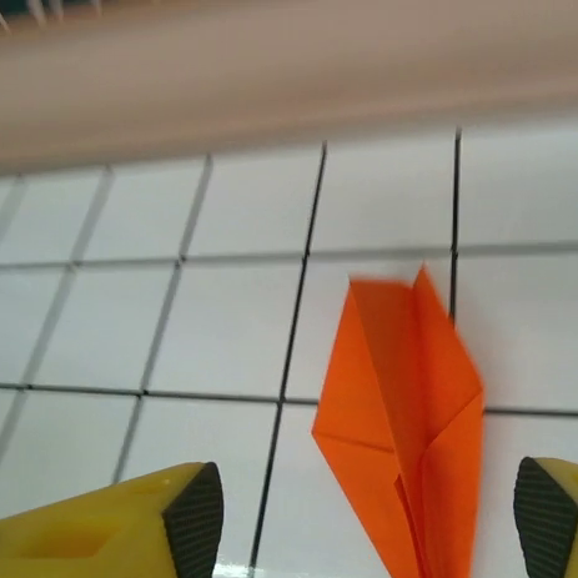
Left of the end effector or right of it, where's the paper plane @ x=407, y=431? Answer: right
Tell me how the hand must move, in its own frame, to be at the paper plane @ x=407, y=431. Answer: 2.3 cm right, 10.1 cm down, 13.2 cm forward
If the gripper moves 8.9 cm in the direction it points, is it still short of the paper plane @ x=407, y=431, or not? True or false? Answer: true
